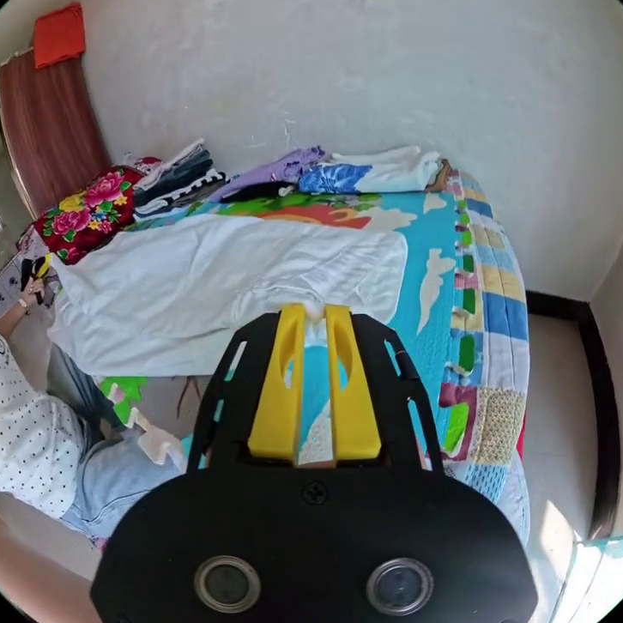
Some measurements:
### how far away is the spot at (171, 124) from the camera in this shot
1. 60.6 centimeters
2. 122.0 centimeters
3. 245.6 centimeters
2

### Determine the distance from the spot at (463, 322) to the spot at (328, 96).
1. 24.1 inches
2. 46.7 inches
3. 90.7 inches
2

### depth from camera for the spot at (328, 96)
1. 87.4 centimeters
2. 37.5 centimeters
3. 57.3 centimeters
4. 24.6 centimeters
1

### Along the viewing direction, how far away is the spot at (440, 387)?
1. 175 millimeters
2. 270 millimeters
2

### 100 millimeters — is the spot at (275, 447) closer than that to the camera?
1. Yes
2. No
1

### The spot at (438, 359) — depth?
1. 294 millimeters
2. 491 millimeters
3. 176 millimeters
1

